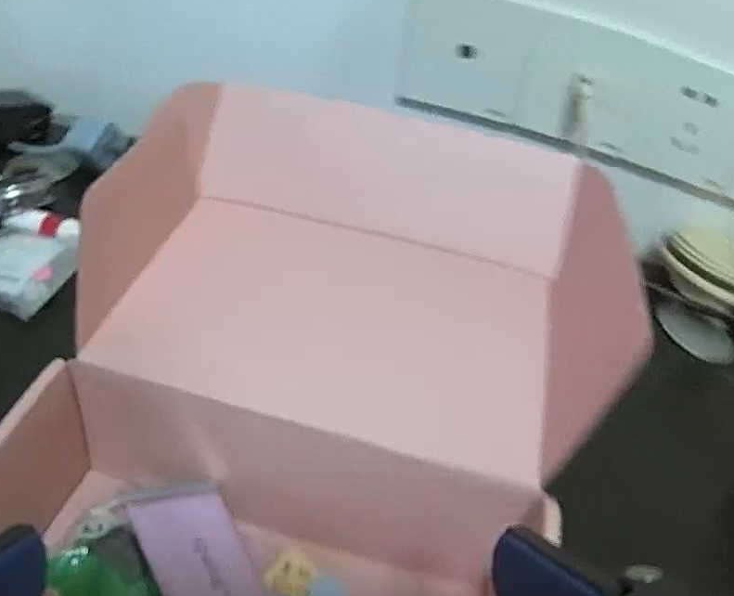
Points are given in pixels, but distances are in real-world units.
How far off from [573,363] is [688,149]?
0.309m

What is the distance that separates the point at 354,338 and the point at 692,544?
0.187 m

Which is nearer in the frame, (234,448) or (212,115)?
(234,448)

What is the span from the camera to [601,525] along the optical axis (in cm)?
28.1

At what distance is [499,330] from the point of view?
0.267m

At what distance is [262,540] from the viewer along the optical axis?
24.2 cm

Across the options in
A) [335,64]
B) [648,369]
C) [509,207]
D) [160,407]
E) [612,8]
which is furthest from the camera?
[335,64]

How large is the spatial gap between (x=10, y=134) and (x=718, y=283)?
1.752 feet

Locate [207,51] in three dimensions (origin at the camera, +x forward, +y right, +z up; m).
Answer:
(0.506, -0.119, 0.196)

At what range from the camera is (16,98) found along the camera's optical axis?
490 millimetres

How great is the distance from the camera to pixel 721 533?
287mm

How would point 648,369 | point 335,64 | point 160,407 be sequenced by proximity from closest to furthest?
point 160,407, point 648,369, point 335,64

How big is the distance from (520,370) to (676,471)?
136 millimetres

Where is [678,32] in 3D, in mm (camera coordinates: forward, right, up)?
(425, 224, 189)

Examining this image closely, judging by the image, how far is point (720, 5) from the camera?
40.6 centimetres

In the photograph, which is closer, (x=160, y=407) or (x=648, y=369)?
(x=160, y=407)

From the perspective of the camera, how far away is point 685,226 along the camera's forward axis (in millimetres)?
469

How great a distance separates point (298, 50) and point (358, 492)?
1.206 ft

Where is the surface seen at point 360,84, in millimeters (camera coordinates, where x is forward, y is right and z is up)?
(497, -2, 159)

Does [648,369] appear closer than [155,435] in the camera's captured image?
No

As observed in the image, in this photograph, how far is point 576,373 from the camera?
0.742ft

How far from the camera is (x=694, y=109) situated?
17.42 inches

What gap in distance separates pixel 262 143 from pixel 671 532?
0.259 meters
